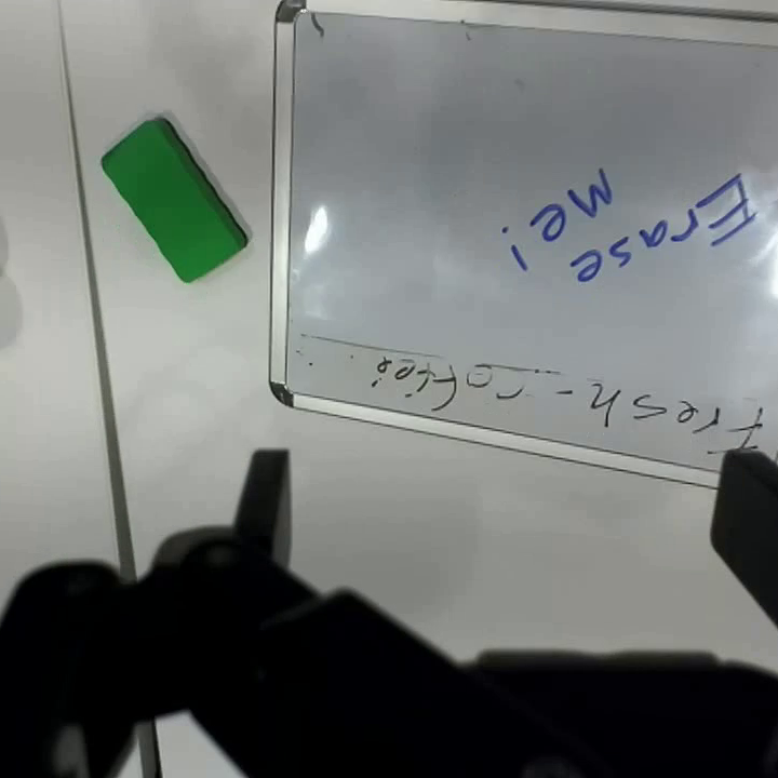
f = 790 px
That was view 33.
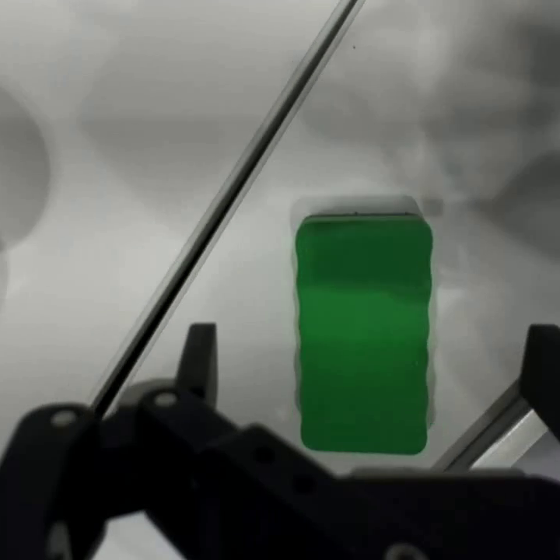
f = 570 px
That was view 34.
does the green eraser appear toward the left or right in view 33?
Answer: Left.
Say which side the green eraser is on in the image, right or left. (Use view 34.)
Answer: Right.
